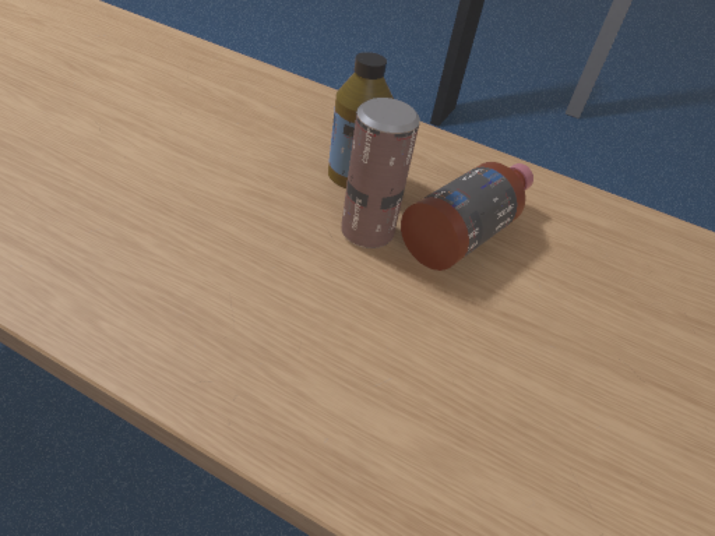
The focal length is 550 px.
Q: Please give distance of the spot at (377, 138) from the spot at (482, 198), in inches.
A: 5
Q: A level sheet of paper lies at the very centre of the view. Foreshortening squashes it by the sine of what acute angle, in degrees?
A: 44
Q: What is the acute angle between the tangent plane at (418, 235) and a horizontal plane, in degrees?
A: 90
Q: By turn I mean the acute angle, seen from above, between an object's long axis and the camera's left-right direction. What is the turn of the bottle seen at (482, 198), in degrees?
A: 46
